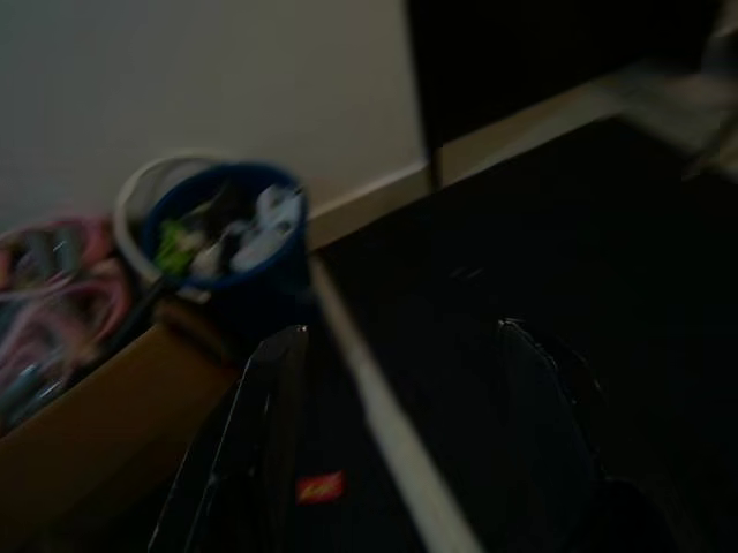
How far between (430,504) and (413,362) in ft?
0.84

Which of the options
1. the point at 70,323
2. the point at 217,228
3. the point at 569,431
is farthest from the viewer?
the point at 217,228

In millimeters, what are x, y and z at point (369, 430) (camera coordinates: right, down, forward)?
(-1, 289, 849)

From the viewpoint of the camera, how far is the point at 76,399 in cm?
63.5

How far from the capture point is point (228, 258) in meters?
0.81

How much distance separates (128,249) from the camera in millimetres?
763

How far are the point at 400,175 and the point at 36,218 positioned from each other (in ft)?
2.52

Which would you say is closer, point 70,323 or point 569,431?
point 569,431

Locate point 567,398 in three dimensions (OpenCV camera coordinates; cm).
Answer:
(3.3, 2.1, 7.7)

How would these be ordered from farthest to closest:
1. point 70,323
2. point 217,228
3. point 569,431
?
point 217,228
point 70,323
point 569,431

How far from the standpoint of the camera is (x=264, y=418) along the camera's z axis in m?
0.07

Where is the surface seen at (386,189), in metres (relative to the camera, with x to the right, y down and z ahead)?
(0.042, -0.202, 1.155)

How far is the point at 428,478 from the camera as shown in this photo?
781 mm

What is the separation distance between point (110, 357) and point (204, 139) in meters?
0.45

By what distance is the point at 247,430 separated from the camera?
0.234 ft

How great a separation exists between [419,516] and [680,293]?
2.084ft

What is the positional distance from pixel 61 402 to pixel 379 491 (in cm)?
49.9

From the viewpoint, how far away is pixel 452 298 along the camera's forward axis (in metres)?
0.98

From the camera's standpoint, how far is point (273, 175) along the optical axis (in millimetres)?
900

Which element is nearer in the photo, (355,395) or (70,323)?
(70,323)

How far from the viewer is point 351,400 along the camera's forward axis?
0.89m

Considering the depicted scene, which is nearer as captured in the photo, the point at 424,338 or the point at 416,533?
the point at 416,533

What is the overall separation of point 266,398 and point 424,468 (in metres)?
0.79
